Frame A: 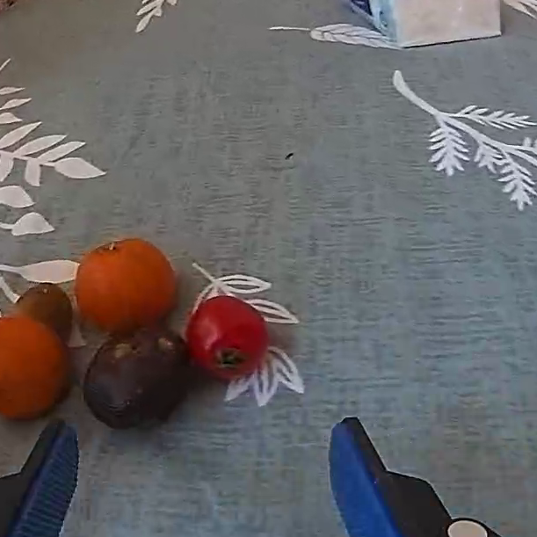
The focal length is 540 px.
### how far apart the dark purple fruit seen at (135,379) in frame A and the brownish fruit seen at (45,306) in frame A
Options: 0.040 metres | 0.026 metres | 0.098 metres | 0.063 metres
0.063 metres

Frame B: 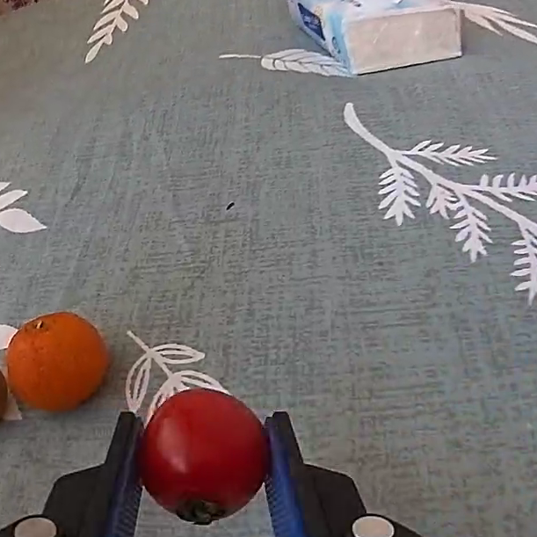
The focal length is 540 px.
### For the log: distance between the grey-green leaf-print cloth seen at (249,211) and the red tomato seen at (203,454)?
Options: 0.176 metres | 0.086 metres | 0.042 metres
0.176 metres

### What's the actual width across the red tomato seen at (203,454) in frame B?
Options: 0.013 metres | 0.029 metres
0.029 metres

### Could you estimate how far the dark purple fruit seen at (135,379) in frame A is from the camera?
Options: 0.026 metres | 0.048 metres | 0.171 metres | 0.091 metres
0.171 metres

